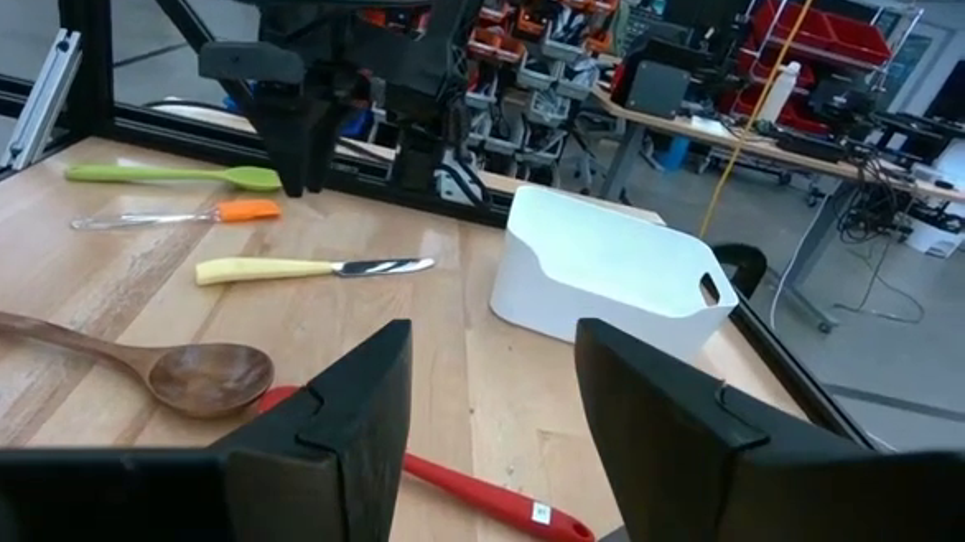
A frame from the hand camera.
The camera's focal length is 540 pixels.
Going from the bottom of the image toward the top, which do you get to later: the red spoon at (534, 518) or the wooden spoon at (205, 378)? the wooden spoon
Would panning the wrist camera slightly right bring the wooden spoon at (205, 378) nearer the image centre? no
A tight bounding box around the wooden spoon at (205, 378) must grow to also include the red spoon at (534, 518). Which side edge has to be pushed outward, the left or right one? right
